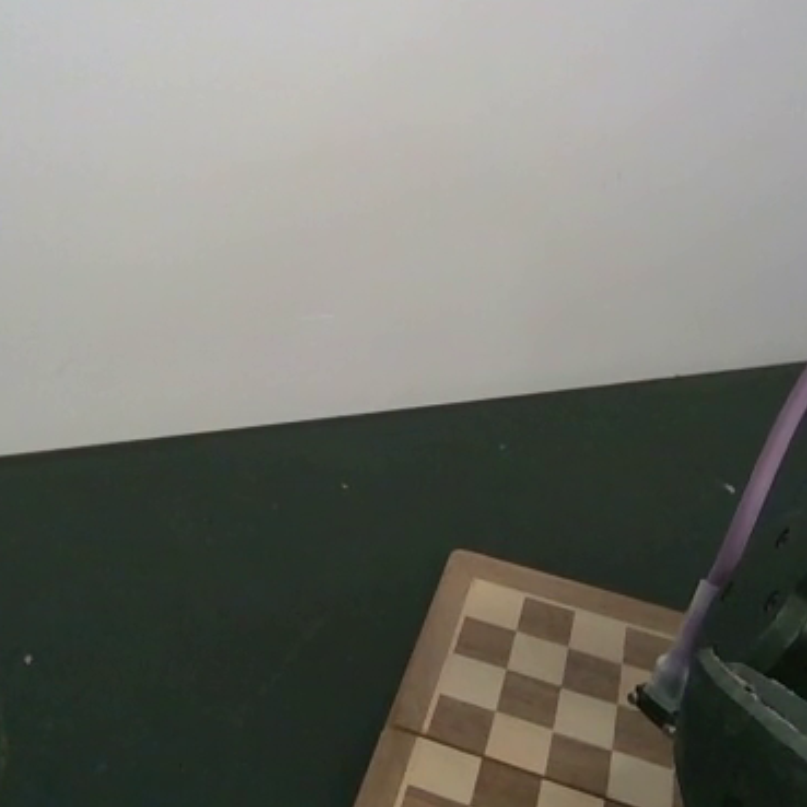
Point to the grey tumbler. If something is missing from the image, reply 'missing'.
missing
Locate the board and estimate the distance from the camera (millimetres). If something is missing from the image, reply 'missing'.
(565, 696), 458 millimetres
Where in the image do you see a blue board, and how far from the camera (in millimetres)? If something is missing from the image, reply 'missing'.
missing
